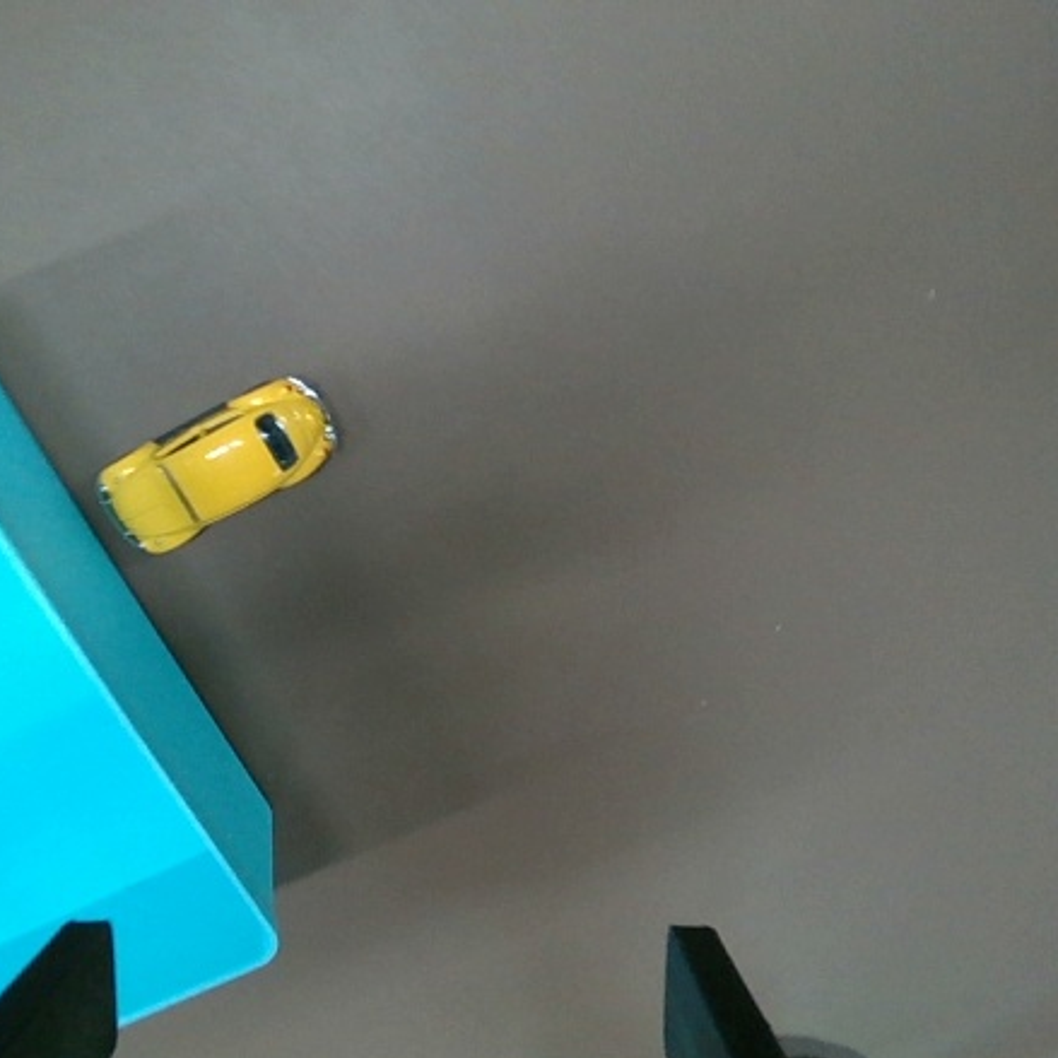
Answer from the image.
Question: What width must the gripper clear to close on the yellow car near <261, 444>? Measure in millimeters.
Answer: Looks like 45 mm.

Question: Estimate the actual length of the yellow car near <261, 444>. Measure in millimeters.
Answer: Looks like 110 mm.

